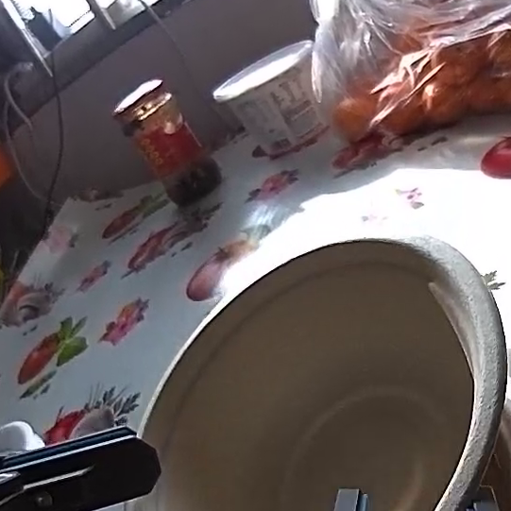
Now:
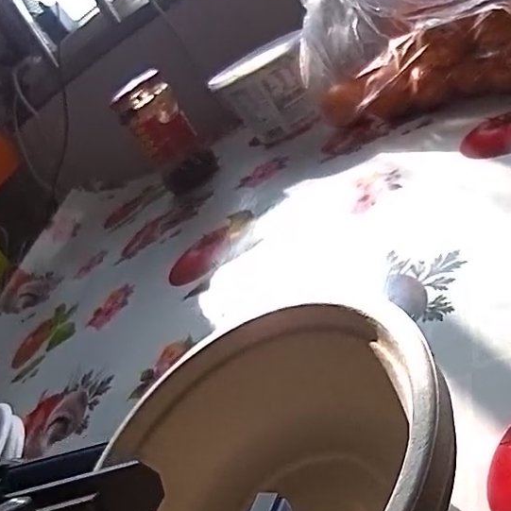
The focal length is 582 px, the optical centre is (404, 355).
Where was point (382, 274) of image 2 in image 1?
hidden
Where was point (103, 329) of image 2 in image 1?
[119, 344]
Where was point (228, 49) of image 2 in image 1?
[227, 58]
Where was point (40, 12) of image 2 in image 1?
[31, 18]
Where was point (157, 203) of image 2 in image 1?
[159, 214]
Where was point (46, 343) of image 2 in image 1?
[56, 358]
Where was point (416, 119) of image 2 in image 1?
[429, 135]
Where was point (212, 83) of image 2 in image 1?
[218, 94]
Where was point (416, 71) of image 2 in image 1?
[430, 88]
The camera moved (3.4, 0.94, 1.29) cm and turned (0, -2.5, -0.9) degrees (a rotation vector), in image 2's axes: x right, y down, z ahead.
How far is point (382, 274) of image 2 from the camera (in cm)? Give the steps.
Match in image 1: hidden, so can't triangulate
Estimated depth ≈ 30.0 cm
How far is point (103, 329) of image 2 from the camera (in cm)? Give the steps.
Match in image 1: (119, 344)
Lens distortion: too large to triangulate
Estimated depth ≈ 43.3 cm
